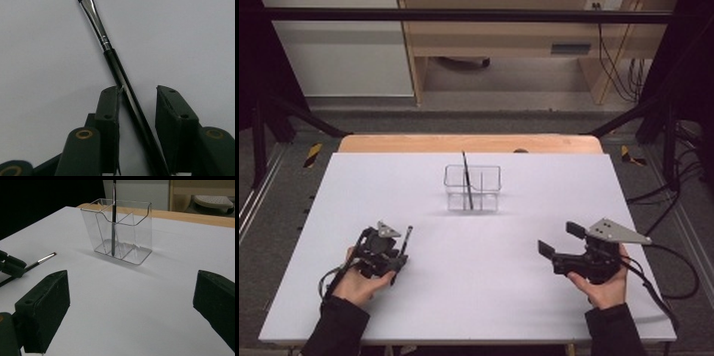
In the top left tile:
is the spot at 203,33 closer than 29 cm to the camera
A) Yes B) No
Answer: A
In three-dimensional space, how far apart are the thin black makeup brush near 107,50 and the spot at 203,33?
A) 9 cm B) 6 cm
Answer: B
what is distance of the thin black makeup brush near 107,50 to the camera
A) 58 cm B) 26 cm C) 12 cm D) 126 cm
Answer: C
How far do you reckon the spot at 8,127 is from the spot at 93,52?
A) 14 cm B) 7 cm
Answer: B
Estimate the camera's range to the spot at 69,94.
A) 22 cm B) 12 cm
Answer: B
Is the spot at 79,123 nearer than 5 cm to the camera or not?
A) No B) Yes
Answer: A
How far is the spot at 93,100 away from the spot at 27,151?
A) 2 cm B) 5 cm
Answer: B
